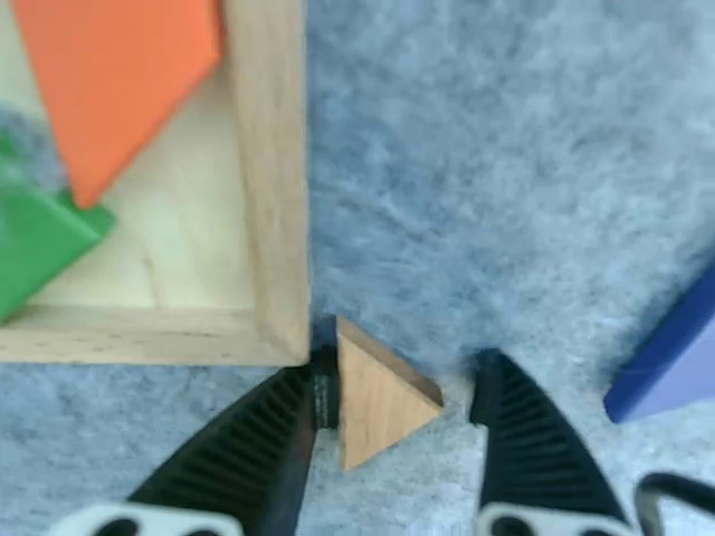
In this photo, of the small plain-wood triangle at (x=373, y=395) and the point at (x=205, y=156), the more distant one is the small plain-wood triangle at (x=373, y=395).
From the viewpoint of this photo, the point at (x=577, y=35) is three inches away.
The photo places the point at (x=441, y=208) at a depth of three inches.
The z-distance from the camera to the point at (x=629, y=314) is four inches.
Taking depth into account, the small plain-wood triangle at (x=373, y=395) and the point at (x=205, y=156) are two inches apart.
